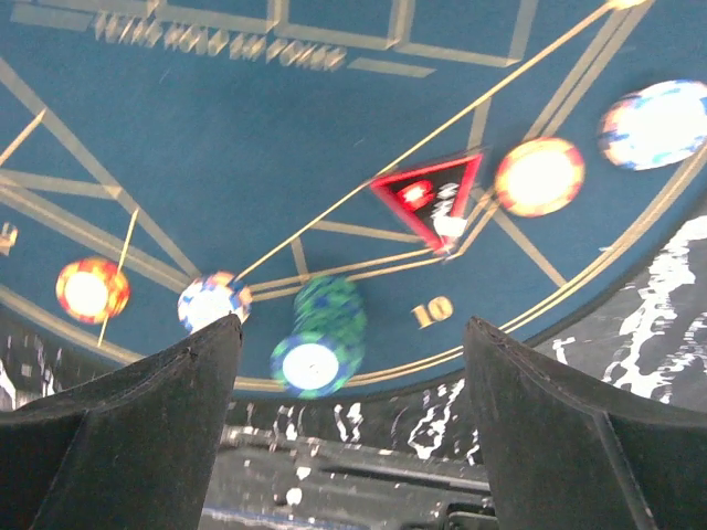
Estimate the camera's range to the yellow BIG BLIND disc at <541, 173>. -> Its depth is about 22 cm.
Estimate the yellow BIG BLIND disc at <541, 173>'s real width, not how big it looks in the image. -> Something like 4 cm.
